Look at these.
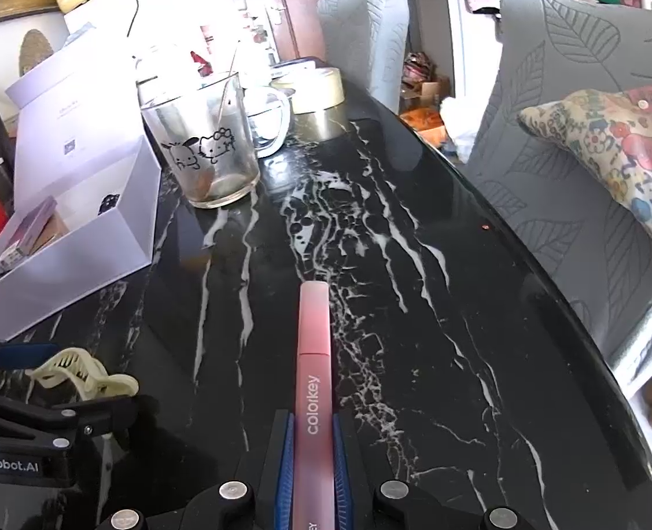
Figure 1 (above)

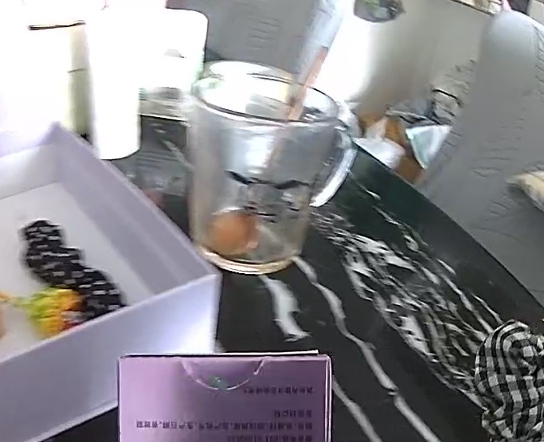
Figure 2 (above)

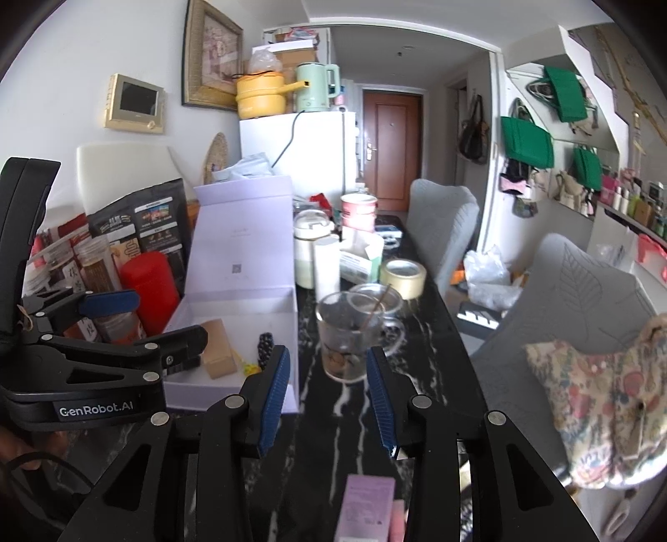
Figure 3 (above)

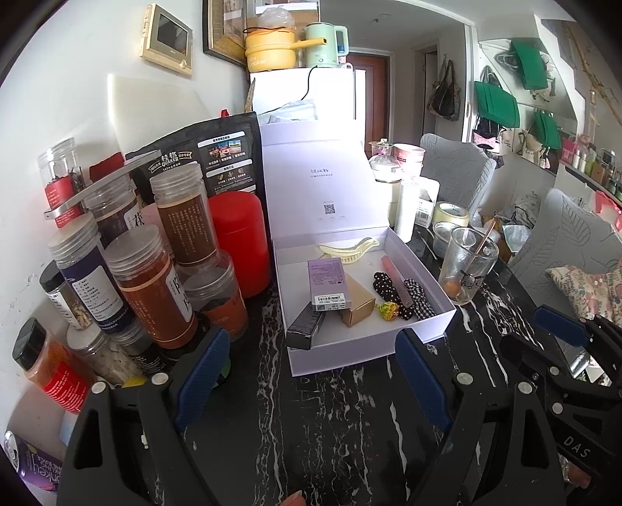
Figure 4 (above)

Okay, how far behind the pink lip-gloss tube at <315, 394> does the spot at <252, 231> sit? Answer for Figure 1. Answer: Taking the pink lip-gloss tube at <315, 394> as the reference, the spot at <252, 231> is farther away by 14.9 cm.
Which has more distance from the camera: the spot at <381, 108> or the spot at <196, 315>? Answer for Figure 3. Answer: Of the spot at <196, 315> and the spot at <381, 108>, the one sitting further away is the spot at <381, 108>.
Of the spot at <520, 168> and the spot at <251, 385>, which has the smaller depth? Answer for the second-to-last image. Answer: Comparing the spot at <520, 168> and the spot at <251, 385>, the smaller distance from the camera belongs to the spot at <251, 385>.
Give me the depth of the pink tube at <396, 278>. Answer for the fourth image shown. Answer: From where the picture was taken, the pink tube at <396, 278> is about 36.7 cm away.
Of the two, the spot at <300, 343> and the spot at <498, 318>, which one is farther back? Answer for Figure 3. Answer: Of the spot at <300, 343> and the spot at <498, 318>, the one with the larger depth is the spot at <498, 318>.
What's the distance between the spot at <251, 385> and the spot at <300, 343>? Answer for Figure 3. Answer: Taking depth into account, the spot at <251, 385> and the spot at <300, 343> are 34.1 cm apart.
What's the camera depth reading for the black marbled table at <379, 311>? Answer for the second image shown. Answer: The distance between the lens and the black marbled table at <379, 311> is 30.3 cm.
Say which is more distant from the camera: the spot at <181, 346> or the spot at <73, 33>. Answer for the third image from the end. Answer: Looking at the spot at <181, 346> and the spot at <73, 33>, the one further back is the spot at <73, 33>.
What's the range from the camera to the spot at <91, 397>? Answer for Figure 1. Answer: The spot at <91, 397> sits 15.4 cm from the camera.
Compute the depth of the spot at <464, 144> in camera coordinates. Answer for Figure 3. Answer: The spot at <464, 144> lies at roughly 172.3 cm from the camera.
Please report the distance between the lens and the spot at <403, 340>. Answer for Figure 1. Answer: The spot at <403, 340> appears at a camera distance of 17.2 cm.
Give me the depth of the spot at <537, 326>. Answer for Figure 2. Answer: From where the picture was taken, the spot at <537, 326> is about 32.3 cm away.
